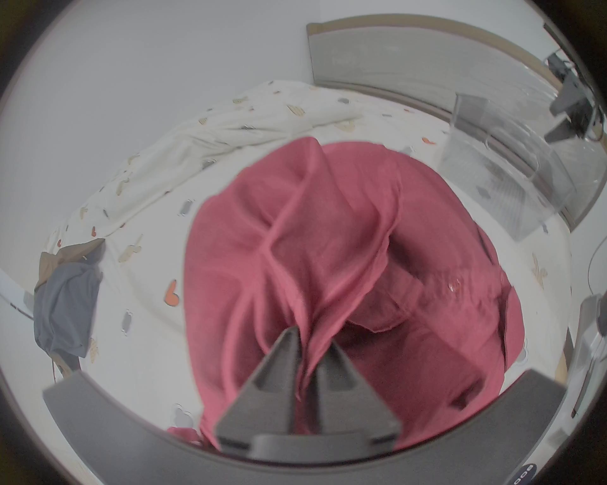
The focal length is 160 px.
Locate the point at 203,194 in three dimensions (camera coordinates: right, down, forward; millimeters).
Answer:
(-212, -104, 307)

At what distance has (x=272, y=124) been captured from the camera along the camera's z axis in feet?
1.134

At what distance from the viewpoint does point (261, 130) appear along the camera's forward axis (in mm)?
354

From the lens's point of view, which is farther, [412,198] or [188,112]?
[188,112]

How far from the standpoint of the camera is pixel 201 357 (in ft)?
0.279

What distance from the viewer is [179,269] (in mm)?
218

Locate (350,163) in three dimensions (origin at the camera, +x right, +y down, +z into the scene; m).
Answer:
(0.039, -0.068, 0.127)

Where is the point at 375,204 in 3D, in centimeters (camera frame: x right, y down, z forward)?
(5.4, -2.9, 11.5)

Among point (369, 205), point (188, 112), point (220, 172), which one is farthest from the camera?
point (188, 112)

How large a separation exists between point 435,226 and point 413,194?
0.106 feet

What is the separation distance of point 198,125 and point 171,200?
0.383 metres

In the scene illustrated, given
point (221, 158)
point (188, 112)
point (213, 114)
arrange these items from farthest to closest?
1. point (188, 112)
2. point (213, 114)
3. point (221, 158)

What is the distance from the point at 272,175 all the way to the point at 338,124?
0.412 metres

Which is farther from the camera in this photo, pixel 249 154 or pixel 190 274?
pixel 249 154

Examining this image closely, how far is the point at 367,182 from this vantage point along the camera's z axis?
0.393 ft

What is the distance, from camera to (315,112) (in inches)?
13.81

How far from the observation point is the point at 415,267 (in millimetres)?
125

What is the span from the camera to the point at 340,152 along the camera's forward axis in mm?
132

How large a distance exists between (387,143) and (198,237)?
39.8cm

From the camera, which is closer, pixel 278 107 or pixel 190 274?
pixel 190 274

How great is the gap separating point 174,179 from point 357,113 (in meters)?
0.537

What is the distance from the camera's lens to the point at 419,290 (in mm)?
122

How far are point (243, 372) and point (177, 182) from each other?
0.474m
